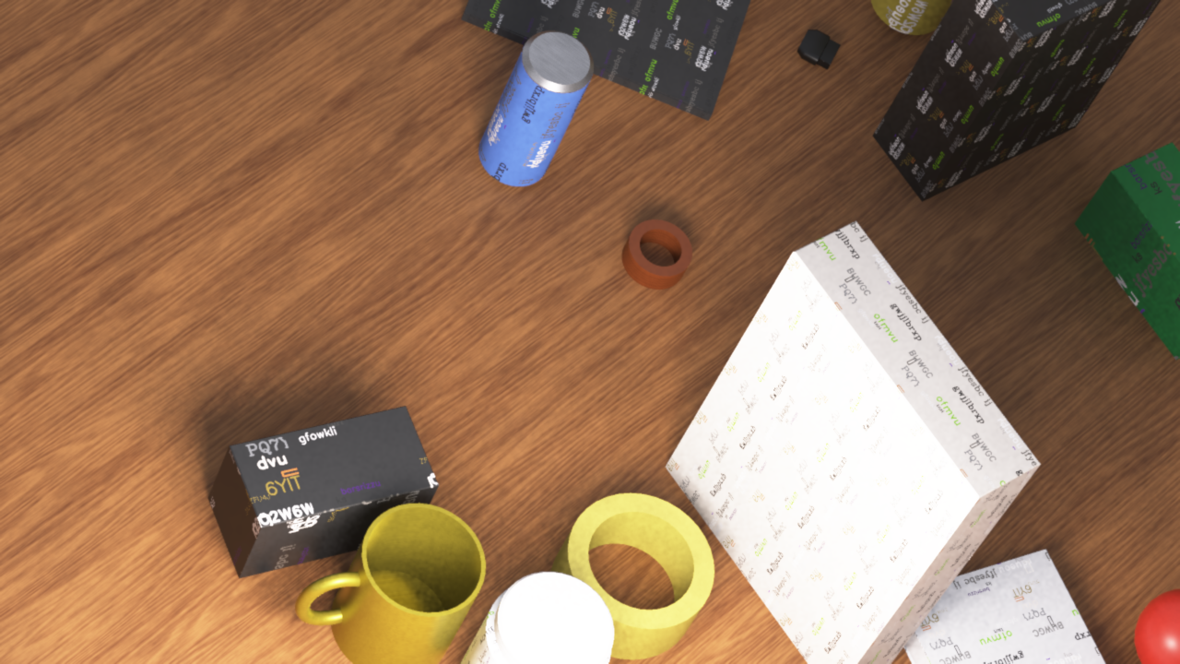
[request] What depth does the camera see the point at (971, 144) at?
(1) 3.10 meters
(2) 1.93 meters
[reply] (1) 3.10 meters
[request] Check whether the distance from the camera to the box at (317, 489) exceeds 4.8 meters.
(1) No
(2) Yes
[reply] (1) No
[request] what's the real distance the point at (971, 144) to the can at (536, 108)
(1) 0.35 meters
(2) 0.71 meters
[reply] (1) 0.35 meters
[request] camera to the can at (536, 108) distance pls
(1) 1.91 meters
(2) 2.97 meters
[reply] (2) 2.97 meters
[request] Judging from the image, how far is the plug at (818, 48) from the box at (317, 489)?
(1) 1.35 meters
(2) 0.62 meters
[reply] (2) 0.62 meters
[request] Estimate how far from the lens the point at (525, 36) is.
(1) 1.05 meters
(2) 3.12 meters
(3) 5.36 meters
(4) 1.81 meters
[reply] (2) 3.12 meters
